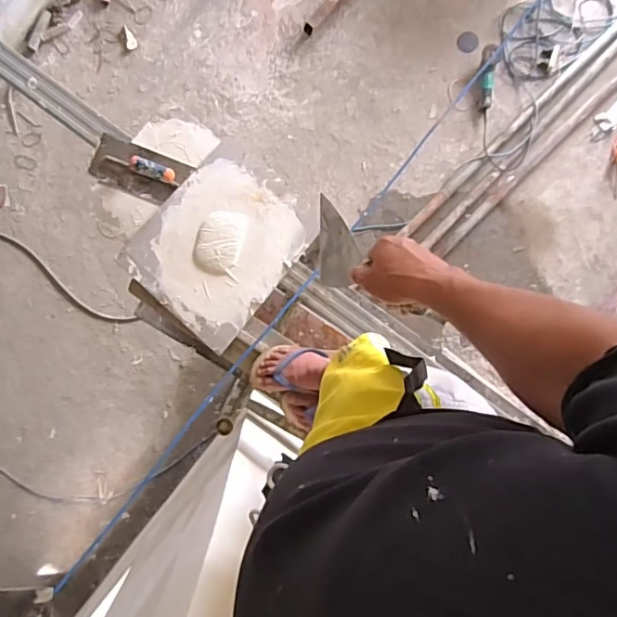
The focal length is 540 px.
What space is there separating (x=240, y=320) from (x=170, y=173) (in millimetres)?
415

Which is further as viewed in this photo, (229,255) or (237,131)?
(237,131)

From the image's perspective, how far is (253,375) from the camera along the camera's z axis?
1.39 meters

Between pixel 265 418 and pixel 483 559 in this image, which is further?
pixel 265 418

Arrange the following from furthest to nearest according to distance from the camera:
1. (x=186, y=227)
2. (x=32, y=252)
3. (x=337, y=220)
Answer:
(x=32, y=252) > (x=186, y=227) > (x=337, y=220)

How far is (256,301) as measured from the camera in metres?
1.40

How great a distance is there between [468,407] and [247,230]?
94.0 cm

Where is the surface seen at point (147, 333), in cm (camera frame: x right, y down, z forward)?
(-81.5, 12.0, 261.2)

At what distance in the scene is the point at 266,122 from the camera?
2728mm

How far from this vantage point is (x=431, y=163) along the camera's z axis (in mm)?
2728

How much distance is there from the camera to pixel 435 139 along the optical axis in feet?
8.98

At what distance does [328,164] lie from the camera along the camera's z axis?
2.69 metres

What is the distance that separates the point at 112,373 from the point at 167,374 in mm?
296

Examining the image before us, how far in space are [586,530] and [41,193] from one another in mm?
2900

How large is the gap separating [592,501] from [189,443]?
2.63 m

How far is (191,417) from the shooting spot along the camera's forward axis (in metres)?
2.65

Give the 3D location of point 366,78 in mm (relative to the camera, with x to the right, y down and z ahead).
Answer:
(276, -1159, 2748)

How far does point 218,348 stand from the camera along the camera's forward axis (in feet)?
4.54

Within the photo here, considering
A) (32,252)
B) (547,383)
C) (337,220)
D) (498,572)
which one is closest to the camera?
(498,572)

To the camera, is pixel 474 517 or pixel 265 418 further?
pixel 265 418

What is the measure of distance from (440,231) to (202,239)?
1.63 meters

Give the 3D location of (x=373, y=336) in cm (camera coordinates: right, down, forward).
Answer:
(11.3, 4.9, 100.7)

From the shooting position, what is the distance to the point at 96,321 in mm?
2618
